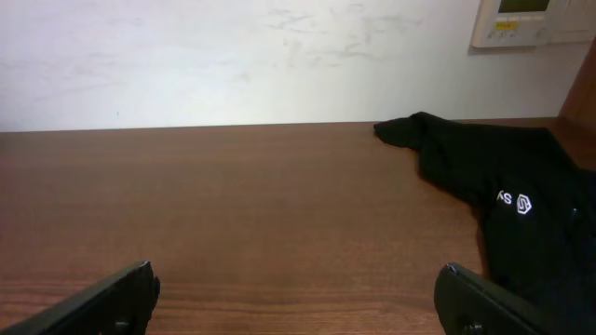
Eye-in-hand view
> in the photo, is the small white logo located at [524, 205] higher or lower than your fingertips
higher
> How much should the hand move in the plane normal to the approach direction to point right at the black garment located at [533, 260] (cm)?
right by 22.2 centimeters and down by 12.5 centimeters
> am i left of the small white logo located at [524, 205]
yes
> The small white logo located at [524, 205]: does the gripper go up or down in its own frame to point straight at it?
down
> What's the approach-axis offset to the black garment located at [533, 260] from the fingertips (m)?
0.149 meters
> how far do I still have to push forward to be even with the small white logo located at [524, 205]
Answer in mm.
222 millimeters
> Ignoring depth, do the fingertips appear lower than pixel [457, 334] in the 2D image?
no
